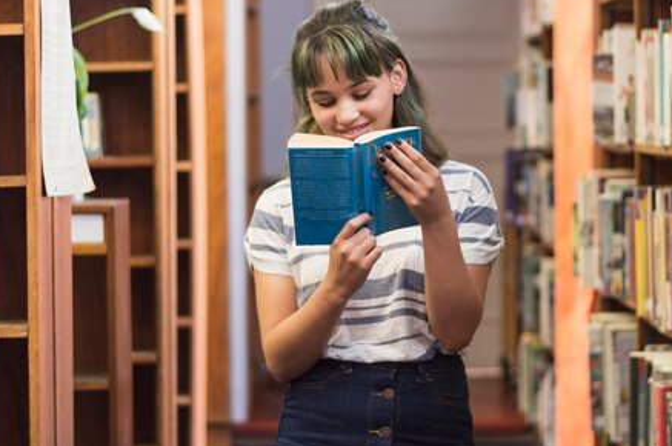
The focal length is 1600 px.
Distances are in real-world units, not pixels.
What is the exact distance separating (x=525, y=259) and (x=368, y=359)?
418 cm

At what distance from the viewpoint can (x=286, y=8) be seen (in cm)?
879

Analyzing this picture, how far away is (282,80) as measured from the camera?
8.74 meters

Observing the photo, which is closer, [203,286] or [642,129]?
[642,129]

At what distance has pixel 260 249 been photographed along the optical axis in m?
2.41

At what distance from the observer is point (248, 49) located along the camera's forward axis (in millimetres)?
8085

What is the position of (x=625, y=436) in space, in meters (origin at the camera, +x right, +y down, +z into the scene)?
(0.74, 0.54, 4.08)

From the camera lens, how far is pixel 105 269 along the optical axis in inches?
172

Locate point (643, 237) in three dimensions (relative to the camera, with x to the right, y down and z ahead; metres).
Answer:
(0.73, 0.03, 3.78)

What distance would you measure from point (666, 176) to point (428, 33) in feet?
16.1

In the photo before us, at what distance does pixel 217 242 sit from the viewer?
6.68 metres

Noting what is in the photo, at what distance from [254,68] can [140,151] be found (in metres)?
3.08

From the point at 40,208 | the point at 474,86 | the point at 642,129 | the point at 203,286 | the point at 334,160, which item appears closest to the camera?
the point at 334,160

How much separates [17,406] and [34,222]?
1.47ft

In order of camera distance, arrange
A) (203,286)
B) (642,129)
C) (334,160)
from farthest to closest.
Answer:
(203,286), (642,129), (334,160)

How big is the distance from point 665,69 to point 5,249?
146 centimetres

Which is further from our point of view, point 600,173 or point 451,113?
point 451,113

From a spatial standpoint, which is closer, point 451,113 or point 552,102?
point 552,102

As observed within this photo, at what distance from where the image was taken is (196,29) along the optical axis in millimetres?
5636

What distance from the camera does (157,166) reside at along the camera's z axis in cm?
494

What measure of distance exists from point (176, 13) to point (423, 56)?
3218 millimetres

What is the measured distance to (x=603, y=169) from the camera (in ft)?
14.6

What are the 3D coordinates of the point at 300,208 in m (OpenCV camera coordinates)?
(-0.05, -0.02, 2.31)
